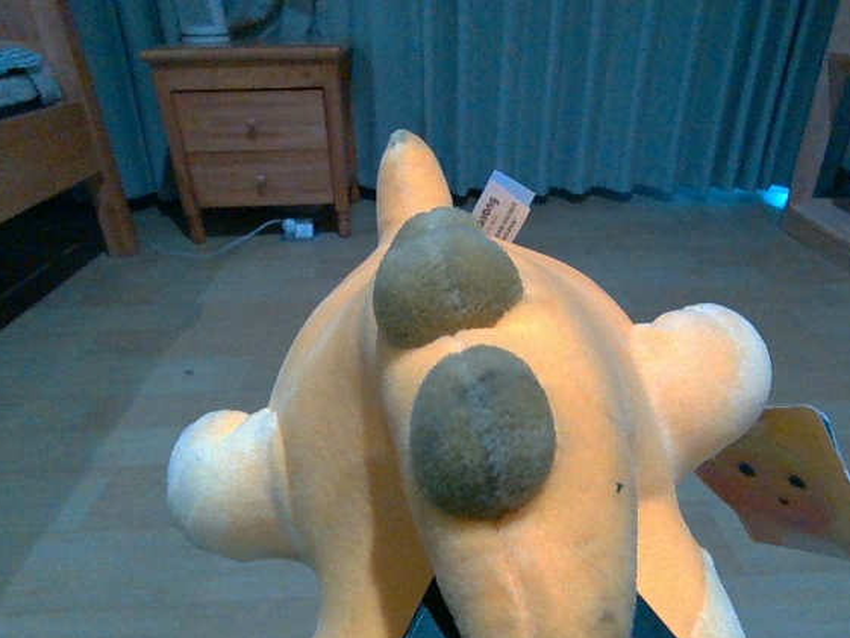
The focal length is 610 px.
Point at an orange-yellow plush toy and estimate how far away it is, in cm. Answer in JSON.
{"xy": [491, 456], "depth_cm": 6.6}
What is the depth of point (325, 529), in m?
0.133
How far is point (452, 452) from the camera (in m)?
0.067
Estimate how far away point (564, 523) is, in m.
0.067
